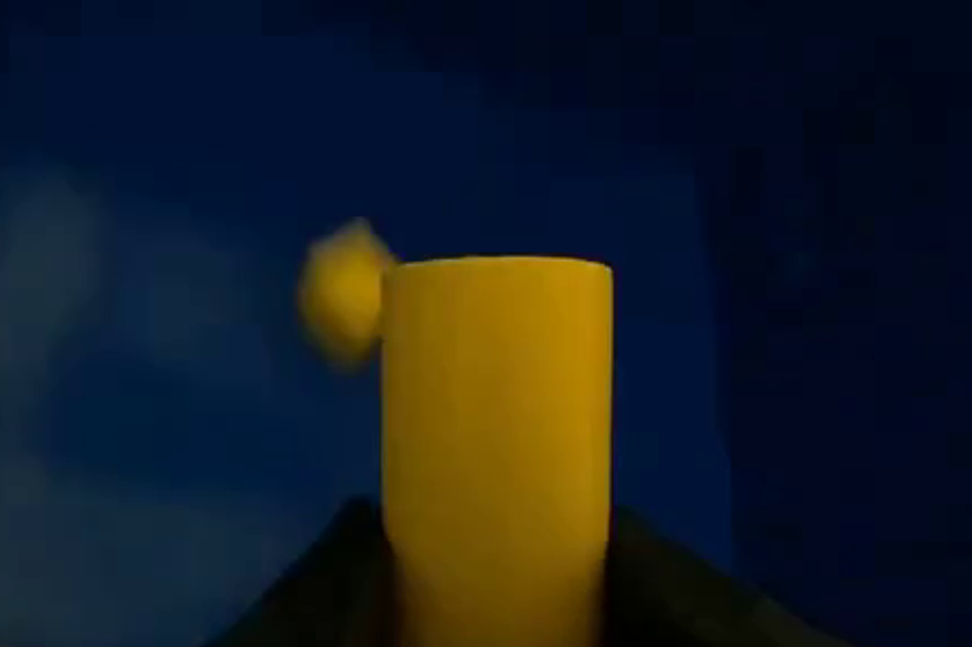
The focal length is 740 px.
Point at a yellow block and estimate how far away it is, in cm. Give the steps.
Pixel: (492, 508)
Edge pixels: (384, 517), (610, 517)
Size in the image = 610 − 384 = 226 px
Actual size ≈ 2.9 cm
Depth = focal length × actual size ÷ size in the image = 740 × 2.9 ÷ 226 = 9.5 cm
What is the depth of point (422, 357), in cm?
9.1
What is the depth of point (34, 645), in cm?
22.6
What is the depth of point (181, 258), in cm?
29.3
